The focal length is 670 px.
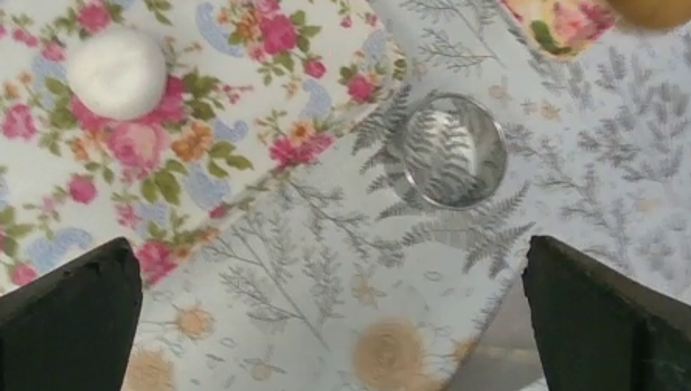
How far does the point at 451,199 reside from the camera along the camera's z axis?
43.5 cm

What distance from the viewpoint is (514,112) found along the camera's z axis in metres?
0.456

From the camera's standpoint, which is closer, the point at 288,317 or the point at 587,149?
the point at 288,317

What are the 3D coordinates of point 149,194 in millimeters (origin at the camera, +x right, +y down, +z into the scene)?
(-110, -1, 377)

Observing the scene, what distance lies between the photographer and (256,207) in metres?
0.398

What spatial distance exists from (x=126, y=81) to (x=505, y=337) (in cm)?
27.6

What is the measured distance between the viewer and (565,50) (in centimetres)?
46.6

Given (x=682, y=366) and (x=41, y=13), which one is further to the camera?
(x=41, y=13)

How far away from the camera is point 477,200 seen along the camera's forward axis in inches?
17.28

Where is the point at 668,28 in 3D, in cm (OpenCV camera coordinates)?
(8.0, -4.2, 16.6)

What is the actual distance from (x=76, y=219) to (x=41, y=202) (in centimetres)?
2.1

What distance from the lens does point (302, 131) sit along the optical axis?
0.408 meters

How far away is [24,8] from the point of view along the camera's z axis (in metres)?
0.368

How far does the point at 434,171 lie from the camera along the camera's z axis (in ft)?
1.422

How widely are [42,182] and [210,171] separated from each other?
9.1cm

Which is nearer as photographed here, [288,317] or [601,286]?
[601,286]

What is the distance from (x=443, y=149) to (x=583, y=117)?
11.2 centimetres

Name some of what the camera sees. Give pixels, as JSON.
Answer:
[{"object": "shiny metal ring", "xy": [449, 149]}]
